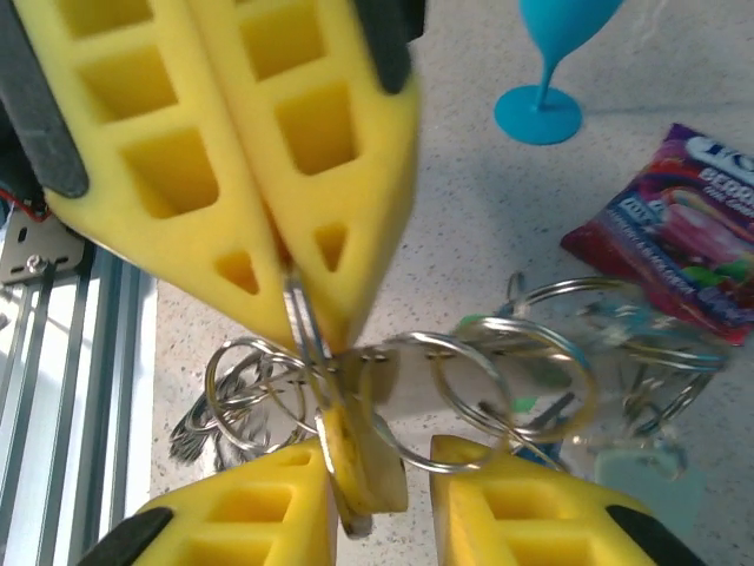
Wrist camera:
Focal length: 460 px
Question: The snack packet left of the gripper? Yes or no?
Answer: No

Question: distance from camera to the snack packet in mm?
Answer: 301 mm

